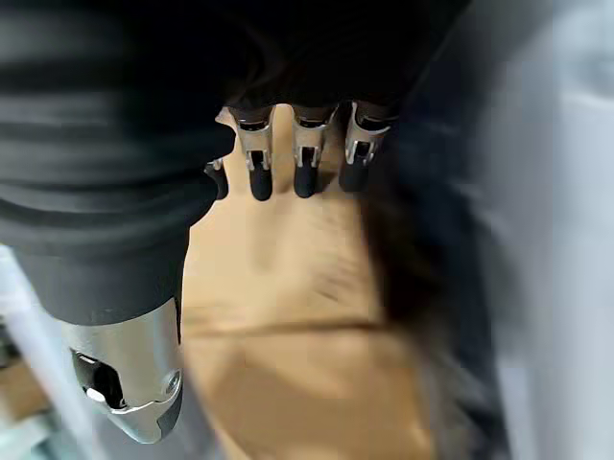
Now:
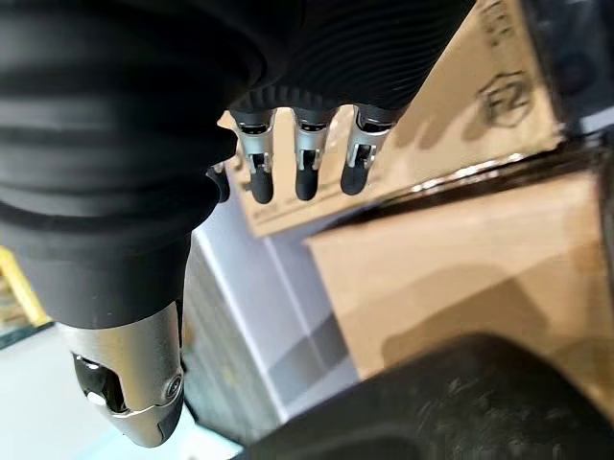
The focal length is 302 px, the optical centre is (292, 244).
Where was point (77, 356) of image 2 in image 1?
on the gripper
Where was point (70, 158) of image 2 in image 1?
on the gripper
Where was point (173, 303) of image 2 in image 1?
on the gripper
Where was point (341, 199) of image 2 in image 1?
[276, 320]
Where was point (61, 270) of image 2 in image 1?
on the gripper
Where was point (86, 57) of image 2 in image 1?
on the gripper
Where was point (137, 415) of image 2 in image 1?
on the gripper
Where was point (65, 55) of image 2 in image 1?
on the gripper
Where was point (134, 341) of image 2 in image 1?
on the gripper
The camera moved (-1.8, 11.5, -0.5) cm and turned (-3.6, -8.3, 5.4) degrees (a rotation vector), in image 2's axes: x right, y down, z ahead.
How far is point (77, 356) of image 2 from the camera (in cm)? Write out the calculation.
Same point in image 1: it moves with the camera, so can't triangulate
Estimated depth ≈ 7.7 cm
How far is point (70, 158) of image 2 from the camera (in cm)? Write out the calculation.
Same point in image 1: it moves with the camera, so can't triangulate
Estimated depth ≈ 4.7 cm
